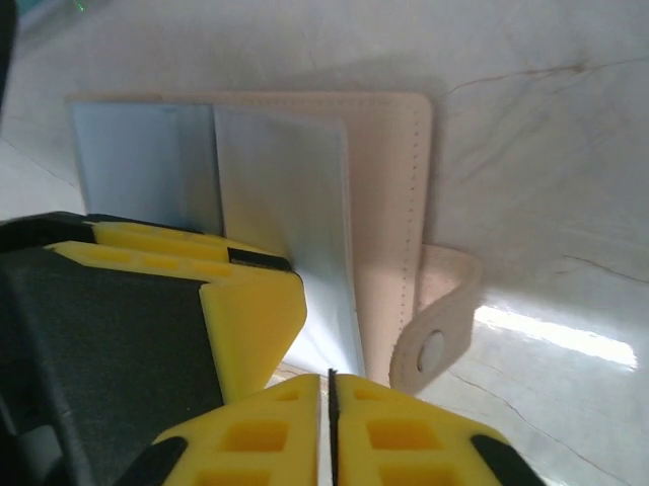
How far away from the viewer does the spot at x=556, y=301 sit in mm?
105
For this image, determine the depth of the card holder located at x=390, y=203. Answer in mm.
118
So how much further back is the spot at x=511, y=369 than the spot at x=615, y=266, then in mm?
21
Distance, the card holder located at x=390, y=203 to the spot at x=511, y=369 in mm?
61
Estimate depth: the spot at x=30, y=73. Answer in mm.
183
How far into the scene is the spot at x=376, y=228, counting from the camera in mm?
123
